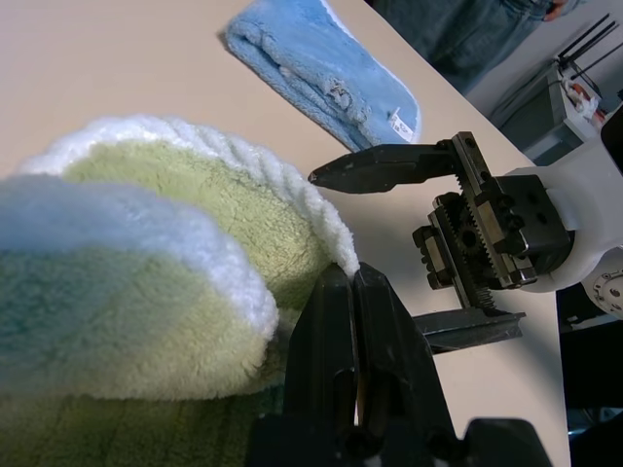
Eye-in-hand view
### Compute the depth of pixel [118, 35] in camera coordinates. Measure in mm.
236 mm

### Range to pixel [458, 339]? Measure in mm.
153 mm

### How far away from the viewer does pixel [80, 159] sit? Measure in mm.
101 mm

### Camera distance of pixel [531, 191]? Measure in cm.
17.5 cm

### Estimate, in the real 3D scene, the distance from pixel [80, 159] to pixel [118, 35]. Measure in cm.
18.1 cm

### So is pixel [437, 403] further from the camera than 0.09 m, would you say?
no

